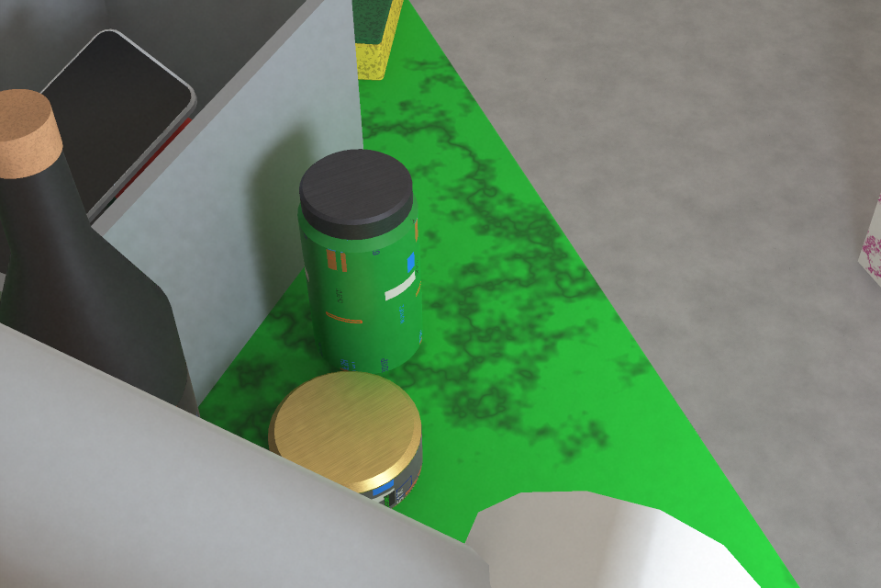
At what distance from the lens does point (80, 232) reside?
463 mm

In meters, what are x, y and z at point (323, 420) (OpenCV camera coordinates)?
(-0.065, 0.070, 0.666)

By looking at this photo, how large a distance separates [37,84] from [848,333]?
1.495 metres

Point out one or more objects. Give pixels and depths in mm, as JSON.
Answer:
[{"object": "jar", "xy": [362, 260], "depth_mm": 655}]

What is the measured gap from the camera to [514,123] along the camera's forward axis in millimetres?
2329

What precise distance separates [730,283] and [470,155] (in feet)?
4.097

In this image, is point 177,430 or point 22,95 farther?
point 22,95

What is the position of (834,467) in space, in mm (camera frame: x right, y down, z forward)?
(579, 254, 1770)

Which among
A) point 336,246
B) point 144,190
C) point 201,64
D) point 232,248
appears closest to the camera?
point 144,190

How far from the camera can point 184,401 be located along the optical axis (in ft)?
1.757

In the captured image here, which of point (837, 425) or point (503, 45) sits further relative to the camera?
point (503, 45)

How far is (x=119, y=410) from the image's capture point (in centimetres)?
28.6

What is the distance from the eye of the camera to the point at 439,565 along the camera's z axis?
27.0 centimetres

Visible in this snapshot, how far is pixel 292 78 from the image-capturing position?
702 mm

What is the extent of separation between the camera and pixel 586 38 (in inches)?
99.21

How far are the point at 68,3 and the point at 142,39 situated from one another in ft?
0.197

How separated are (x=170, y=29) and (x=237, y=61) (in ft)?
0.172

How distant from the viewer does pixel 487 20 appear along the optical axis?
101.14 inches
